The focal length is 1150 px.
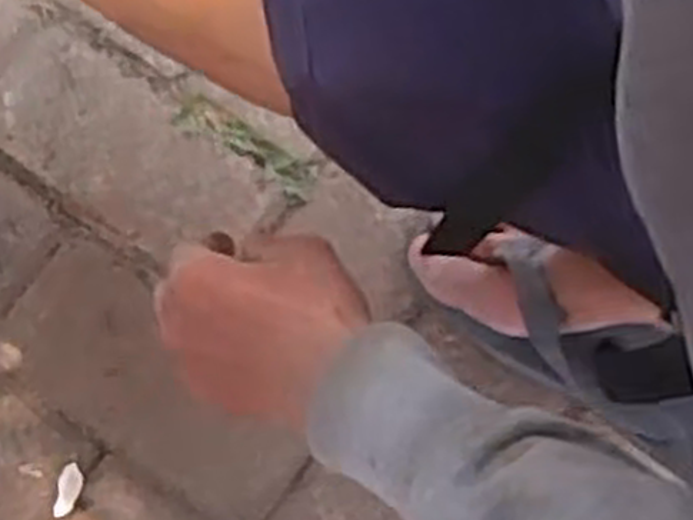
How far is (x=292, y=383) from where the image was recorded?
517 millimetres

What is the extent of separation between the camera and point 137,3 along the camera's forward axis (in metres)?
0.54

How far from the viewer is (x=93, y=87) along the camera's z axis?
2.421 ft

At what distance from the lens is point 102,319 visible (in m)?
0.70

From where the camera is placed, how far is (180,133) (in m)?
0.74

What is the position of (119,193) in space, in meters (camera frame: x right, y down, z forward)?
(-0.144, -0.043, 0.724)

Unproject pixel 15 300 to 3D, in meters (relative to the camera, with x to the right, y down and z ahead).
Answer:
(-0.205, 0.025, 0.693)

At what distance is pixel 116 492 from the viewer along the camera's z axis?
26.70 inches

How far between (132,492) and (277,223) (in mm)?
192

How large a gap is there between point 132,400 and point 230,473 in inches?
2.93

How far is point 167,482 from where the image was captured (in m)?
0.69

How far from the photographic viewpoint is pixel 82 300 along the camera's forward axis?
2.307ft

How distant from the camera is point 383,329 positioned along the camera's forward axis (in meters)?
0.49

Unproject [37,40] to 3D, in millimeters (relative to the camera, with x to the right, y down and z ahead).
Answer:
(-201, -146, 740)

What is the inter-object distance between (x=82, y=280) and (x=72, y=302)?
1.5cm

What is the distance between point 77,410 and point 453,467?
12.62 inches
